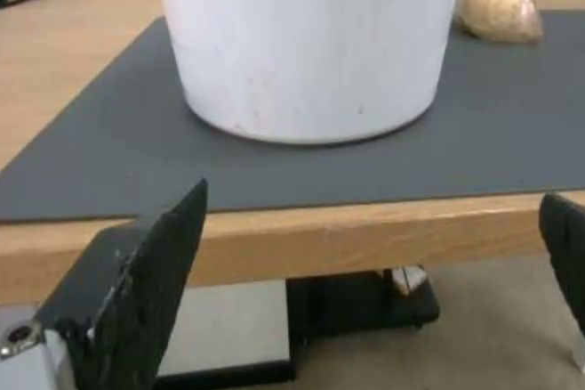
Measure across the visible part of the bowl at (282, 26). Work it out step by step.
Real size ≈ 18.5 cm
Endpoints: (167, 24), (448, 31)
Apparent size = √((448 - 167)² + (31 - 24)²) = 281 px
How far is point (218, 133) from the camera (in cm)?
29.6
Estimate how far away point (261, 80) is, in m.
0.258
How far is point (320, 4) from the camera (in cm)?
23.5
